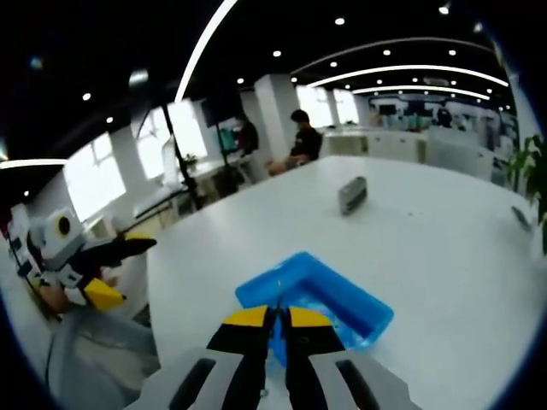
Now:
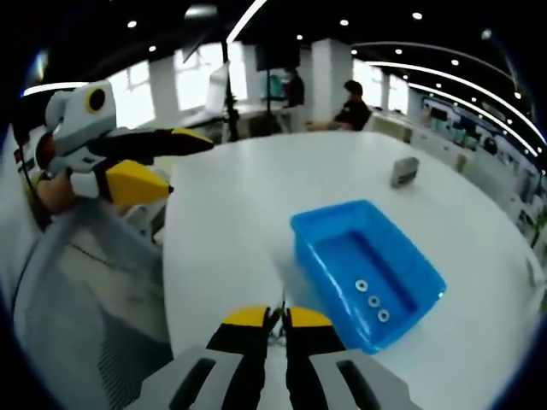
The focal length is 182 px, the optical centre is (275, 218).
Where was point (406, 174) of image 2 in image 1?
[353, 198]
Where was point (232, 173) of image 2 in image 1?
[196, 248]
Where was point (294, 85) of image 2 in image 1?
[245, 132]
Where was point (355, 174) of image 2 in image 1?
[306, 216]
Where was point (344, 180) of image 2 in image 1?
[295, 227]
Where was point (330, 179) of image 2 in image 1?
[281, 230]
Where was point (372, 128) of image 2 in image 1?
[327, 151]
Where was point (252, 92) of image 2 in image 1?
[210, 148]
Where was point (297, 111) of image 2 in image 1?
[254, 157]
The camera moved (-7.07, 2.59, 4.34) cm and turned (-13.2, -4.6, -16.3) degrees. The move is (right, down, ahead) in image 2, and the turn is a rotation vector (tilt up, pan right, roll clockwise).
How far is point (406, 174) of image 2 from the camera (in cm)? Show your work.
In image 1: (353, 198)
Lens distortion: too large to triangulate
Estimated depth ≈ 35.6 cm
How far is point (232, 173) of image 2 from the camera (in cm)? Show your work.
In image 1: (196, 248)
Lens distortion: too large to triangulate
Estimated depth ≈ 43.4 cm
